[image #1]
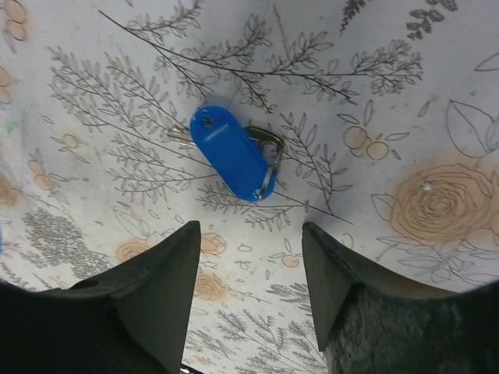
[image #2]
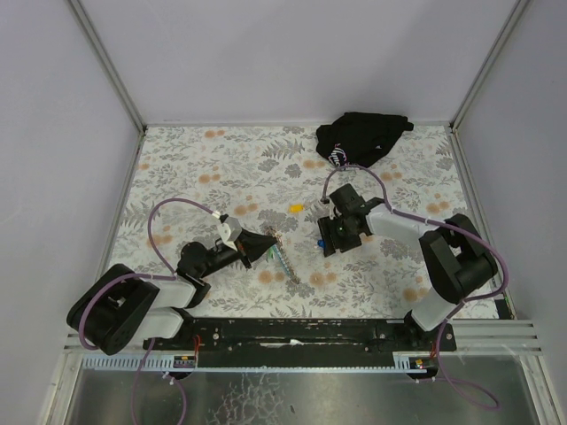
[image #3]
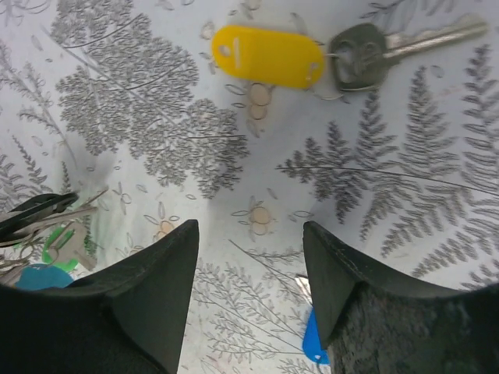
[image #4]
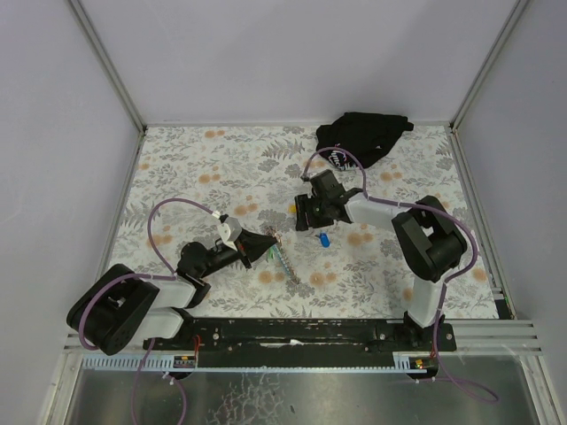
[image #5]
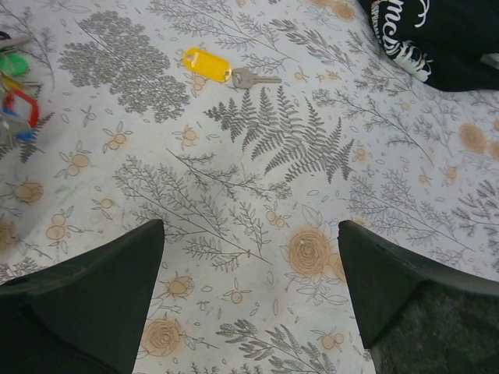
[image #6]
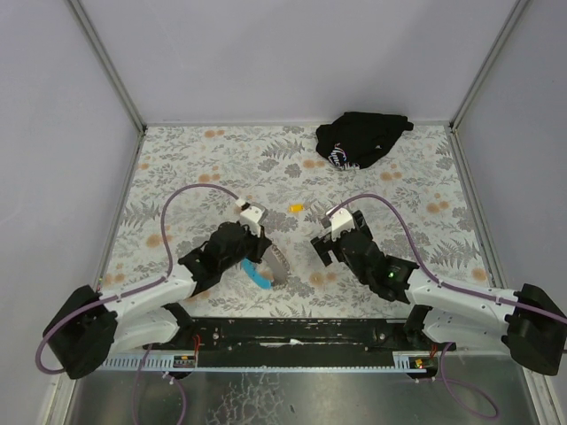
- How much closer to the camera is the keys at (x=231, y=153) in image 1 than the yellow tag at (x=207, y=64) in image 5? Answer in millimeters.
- 163 mm
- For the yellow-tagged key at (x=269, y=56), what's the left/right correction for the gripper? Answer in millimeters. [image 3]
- right by 7 mm
